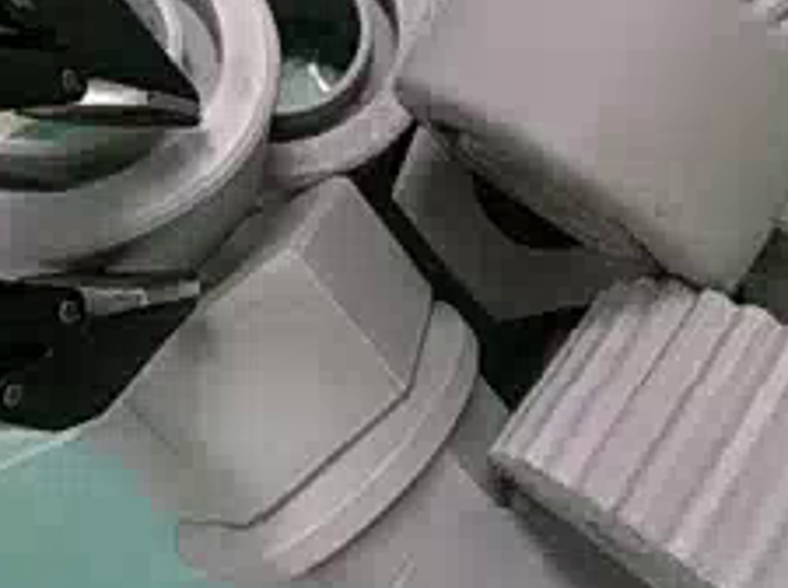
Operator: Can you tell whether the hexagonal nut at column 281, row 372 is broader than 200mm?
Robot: No.
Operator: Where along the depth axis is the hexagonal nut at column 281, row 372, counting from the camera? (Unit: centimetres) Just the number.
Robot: 18.4
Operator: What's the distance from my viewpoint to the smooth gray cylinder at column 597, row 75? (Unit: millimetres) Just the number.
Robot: 148
